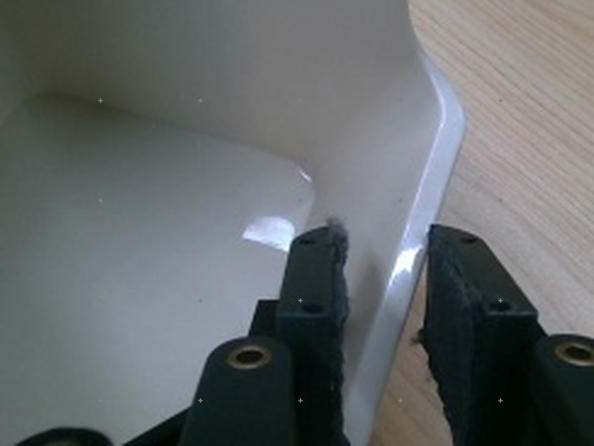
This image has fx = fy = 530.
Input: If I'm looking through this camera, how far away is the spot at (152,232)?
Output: 17.8 centimeters.
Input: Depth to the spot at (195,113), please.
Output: 18.3 centimeters.
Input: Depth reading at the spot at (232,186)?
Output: 18.0 centimeters.
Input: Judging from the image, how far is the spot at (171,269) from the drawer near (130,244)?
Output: 1.7 centimeters.
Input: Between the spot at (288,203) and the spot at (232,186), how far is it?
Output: 2.0 centimeters.
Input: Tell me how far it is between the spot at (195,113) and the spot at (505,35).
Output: 11.8 centimeters.
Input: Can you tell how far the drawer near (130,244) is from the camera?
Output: 17.7 centimeters.
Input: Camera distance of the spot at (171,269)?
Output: 17.2 centimeters.
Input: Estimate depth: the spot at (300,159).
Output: 17.8 centimeters.
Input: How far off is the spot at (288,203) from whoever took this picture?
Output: 17.5 centimeters.
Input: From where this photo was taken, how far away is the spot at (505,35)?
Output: 19.5 centimeters.
